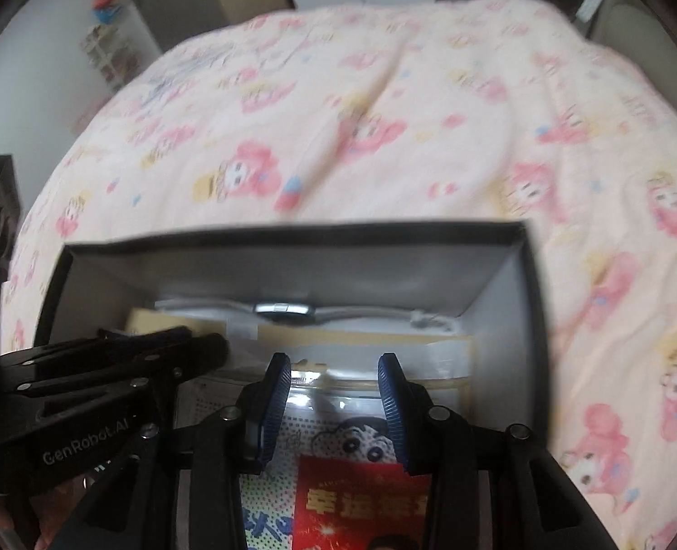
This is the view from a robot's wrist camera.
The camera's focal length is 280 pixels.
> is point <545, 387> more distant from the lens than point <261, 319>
No.
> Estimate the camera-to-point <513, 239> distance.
3.7 inches.
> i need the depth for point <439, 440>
2.5 inches.
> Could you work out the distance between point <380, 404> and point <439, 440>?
2.8 inches.
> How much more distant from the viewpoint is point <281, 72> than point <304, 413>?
9.4 inches.
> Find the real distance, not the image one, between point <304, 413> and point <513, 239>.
5.1 inches.
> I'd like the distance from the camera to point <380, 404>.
5.1 inches.
